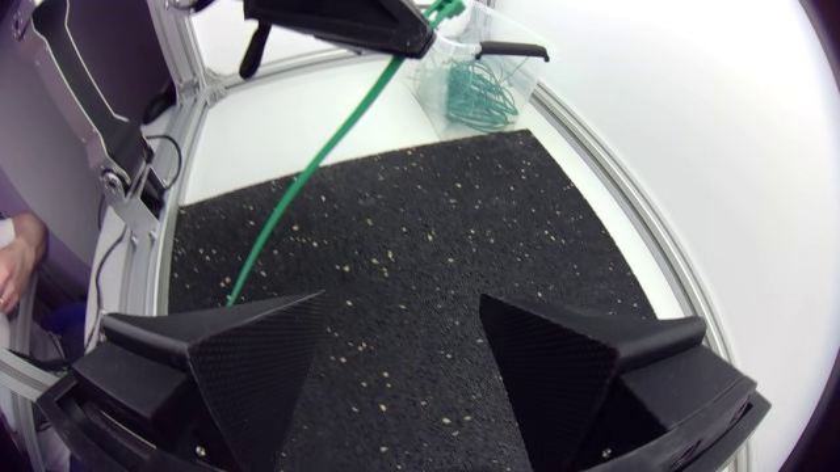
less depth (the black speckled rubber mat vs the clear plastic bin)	black speckled rubber mat
